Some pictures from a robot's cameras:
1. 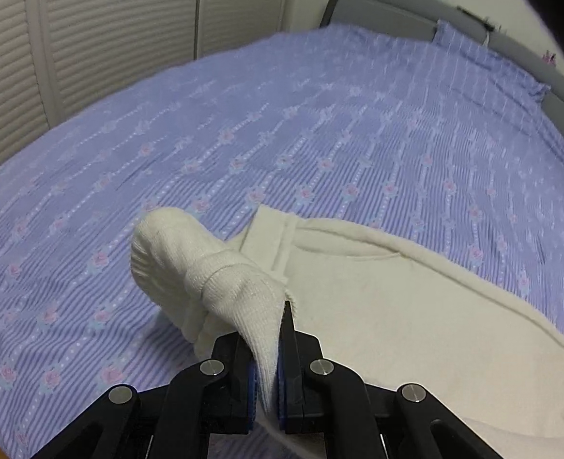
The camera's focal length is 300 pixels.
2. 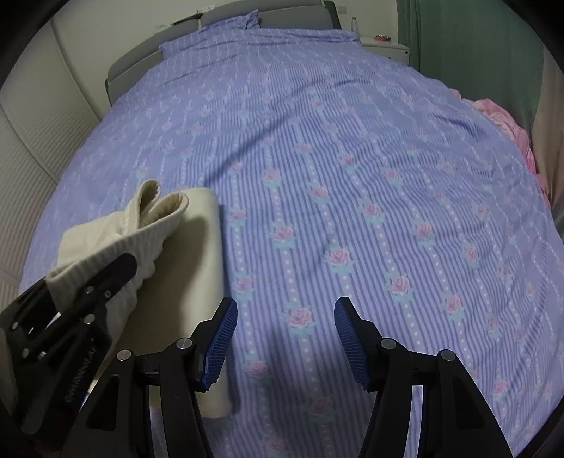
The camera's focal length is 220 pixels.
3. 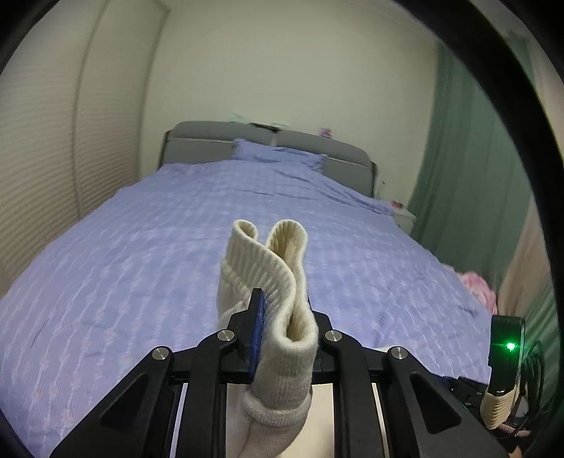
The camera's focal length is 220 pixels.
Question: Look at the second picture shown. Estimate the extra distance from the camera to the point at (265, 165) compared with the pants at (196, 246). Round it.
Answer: About 6 centimetres further away.

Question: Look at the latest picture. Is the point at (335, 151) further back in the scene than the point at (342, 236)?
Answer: Yes.

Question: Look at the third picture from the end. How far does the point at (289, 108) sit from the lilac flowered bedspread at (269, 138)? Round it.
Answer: Estimated: 11 centimetres.

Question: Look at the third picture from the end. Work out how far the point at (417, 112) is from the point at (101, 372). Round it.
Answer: ~74 centimetres

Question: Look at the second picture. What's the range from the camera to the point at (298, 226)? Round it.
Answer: Maybe 22 centimetres.

